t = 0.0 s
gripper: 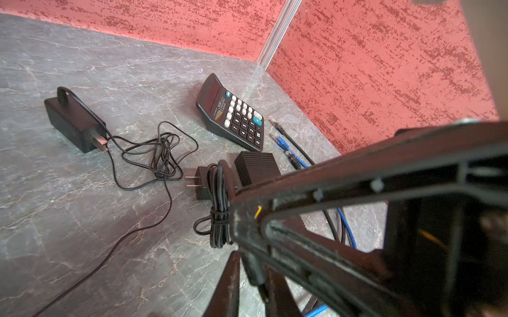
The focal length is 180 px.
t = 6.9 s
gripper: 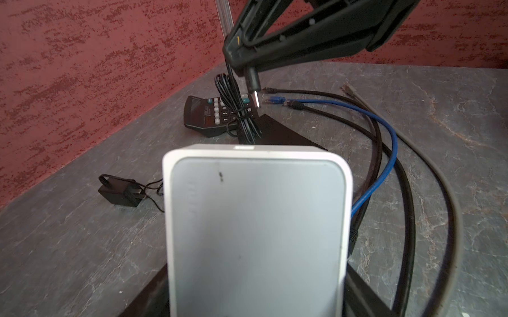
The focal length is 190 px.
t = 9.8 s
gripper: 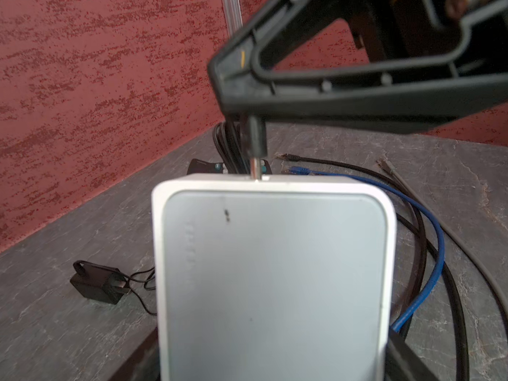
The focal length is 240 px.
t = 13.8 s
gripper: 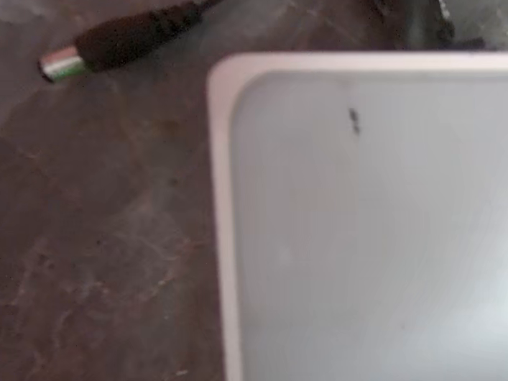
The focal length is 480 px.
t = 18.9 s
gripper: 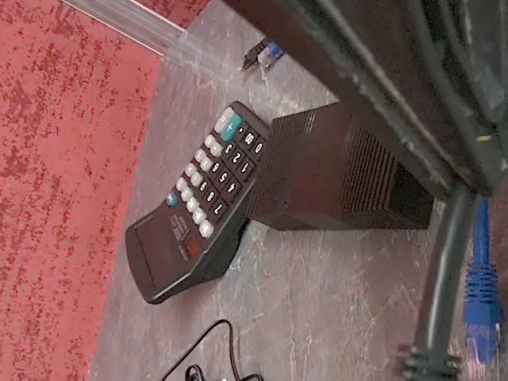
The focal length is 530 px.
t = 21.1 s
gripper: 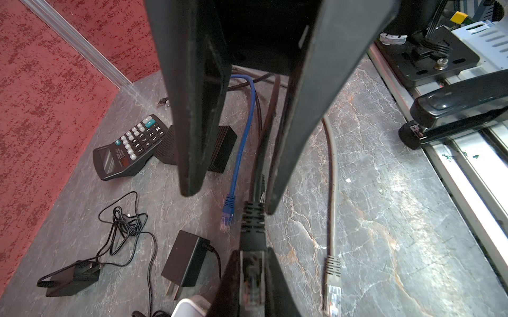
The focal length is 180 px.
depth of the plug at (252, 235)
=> ~0.087 meters
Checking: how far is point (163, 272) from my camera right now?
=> ~0.206 meters
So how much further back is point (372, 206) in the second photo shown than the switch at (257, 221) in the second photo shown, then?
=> ~0.154 meters
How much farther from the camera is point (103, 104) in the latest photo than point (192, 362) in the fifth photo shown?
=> 0.192 meters
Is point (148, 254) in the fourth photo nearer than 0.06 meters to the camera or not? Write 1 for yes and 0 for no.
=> 0
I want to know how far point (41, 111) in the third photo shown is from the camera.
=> ~0.434 meters
